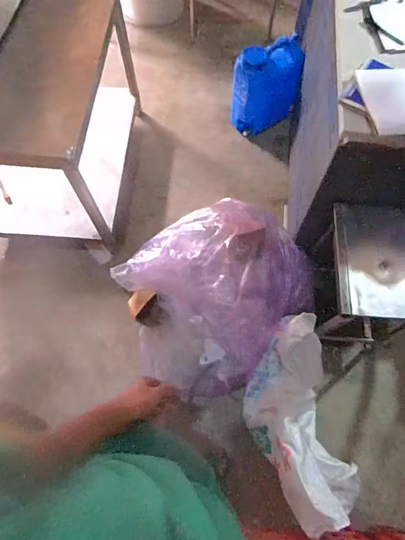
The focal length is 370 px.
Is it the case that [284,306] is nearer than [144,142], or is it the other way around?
[284,306]

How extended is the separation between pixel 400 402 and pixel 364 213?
883 millimetres

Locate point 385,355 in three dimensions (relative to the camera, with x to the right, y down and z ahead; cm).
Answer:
(78.6, 36.8, 154.0)

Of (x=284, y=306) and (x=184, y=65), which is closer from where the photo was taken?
(x=284, y=306)

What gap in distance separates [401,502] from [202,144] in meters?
1.869

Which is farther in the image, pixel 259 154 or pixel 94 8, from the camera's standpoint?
pixel 259 154

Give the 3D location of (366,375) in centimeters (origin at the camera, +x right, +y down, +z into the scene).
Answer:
(69.3, 44.8, 152.3)

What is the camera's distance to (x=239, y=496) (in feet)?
4.418

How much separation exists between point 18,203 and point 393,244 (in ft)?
5.344

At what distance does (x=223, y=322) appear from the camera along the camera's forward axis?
1.346 metres

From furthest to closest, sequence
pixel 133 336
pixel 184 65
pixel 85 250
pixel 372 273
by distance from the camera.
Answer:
pixel 184 65 > pixel 85 250 > pixel 133 336 > pixel 372 273

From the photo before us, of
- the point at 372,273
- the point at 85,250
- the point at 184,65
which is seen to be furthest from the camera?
the point at 184,65

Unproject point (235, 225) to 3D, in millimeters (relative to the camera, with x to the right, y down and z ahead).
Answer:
(130, -174, 1447)

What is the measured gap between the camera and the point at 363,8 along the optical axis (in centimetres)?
110.7

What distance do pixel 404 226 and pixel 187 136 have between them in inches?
51.81

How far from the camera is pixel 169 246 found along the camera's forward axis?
1439mm

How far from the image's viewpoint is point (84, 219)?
1750 mm

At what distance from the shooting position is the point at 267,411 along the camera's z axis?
1.361 metres

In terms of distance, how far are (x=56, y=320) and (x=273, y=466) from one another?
1105 mm

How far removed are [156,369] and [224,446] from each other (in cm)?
39.4

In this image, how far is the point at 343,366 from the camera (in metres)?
1.506

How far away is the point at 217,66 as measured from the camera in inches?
94.91

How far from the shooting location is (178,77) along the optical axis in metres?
2.406
